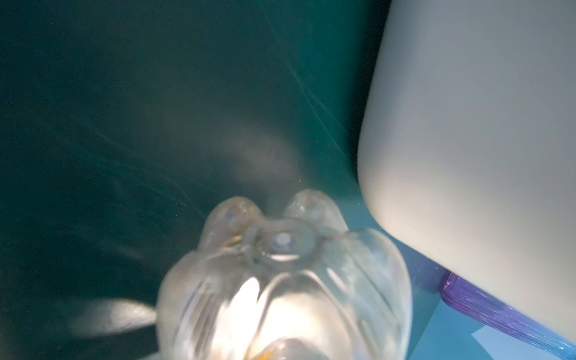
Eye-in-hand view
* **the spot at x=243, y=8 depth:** 0.06 m
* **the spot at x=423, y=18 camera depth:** 0.07 m
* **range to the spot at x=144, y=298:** 0.07 m
